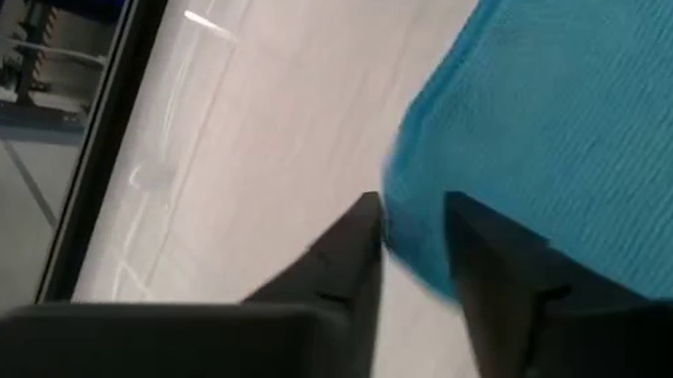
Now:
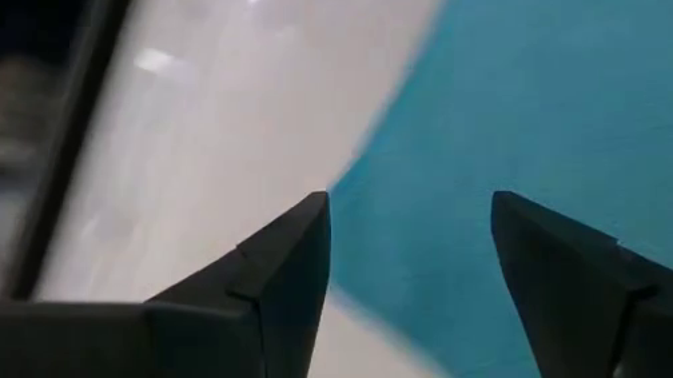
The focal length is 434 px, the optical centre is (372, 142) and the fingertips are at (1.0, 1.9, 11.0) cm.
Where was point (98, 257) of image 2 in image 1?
[139, 206]
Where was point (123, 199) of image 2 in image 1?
[164, 150]
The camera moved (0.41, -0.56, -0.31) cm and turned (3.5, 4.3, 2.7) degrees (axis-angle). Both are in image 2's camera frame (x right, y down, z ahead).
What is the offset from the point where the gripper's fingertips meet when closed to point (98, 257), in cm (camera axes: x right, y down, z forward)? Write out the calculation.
Match in image 1: (139, 206)
Lens distortion: small
Without the rotation = (139, 206) rotated by (-3.5, -4.3, -2.7) degrees = (96, 249)
Parallax in y = 249 - 257 = -8 px, too small to triangulate
Depth by eye ~ 28.0 cm
Right of the camera ~ -17.9 cm
Down from the camera ~ 7.5 cm
Offset = (right, down, depth) - fingertips = (-17.9, 7.5, 28.0) - (1.0, 1.9, 11.0) = (-18.9, 5.6, 17.0) cm
If I closed now, would that point be between the fingertips? no
